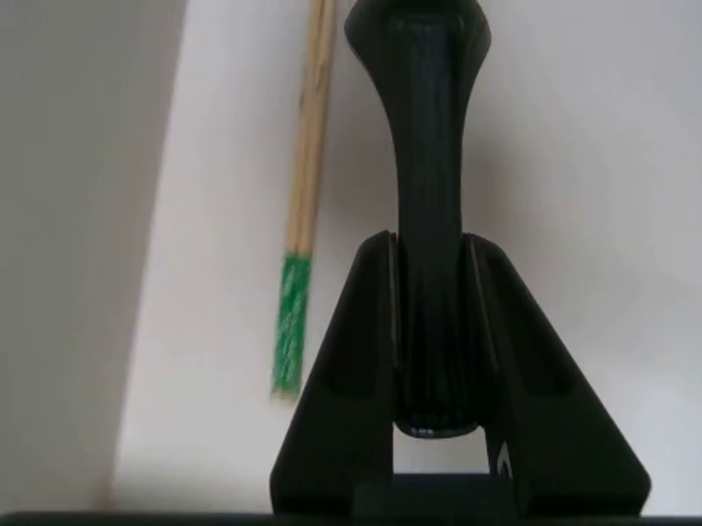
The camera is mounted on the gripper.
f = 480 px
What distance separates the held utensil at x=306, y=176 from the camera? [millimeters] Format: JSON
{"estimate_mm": 245}
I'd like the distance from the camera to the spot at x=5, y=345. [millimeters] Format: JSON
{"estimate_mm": 189}
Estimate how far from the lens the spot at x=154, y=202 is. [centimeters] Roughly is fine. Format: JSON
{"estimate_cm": 26}
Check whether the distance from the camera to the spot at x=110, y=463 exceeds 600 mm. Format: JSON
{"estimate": false}
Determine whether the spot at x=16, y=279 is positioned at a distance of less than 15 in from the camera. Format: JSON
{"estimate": true}
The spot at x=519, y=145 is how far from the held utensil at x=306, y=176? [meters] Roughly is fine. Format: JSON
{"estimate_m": 0.11}
